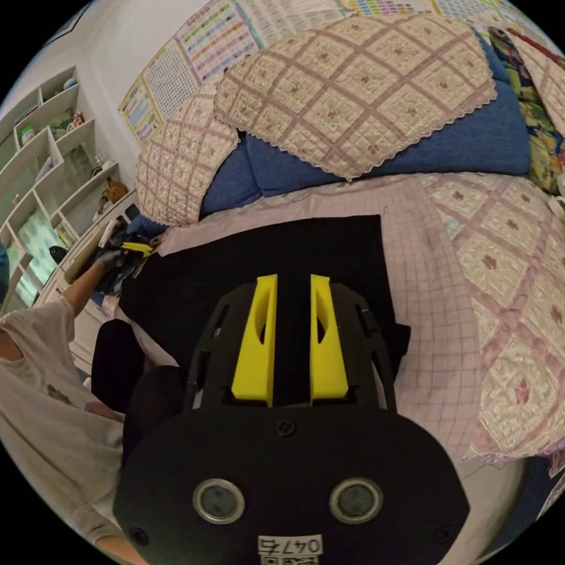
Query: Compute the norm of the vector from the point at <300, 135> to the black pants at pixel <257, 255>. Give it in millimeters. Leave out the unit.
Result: 453
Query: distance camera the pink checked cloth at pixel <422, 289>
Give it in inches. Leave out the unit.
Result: 10.7
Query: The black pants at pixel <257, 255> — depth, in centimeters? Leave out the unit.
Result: 53.7
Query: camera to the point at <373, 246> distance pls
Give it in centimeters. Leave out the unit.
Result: 36.2
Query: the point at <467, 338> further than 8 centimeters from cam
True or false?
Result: true
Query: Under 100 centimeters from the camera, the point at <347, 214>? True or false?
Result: true
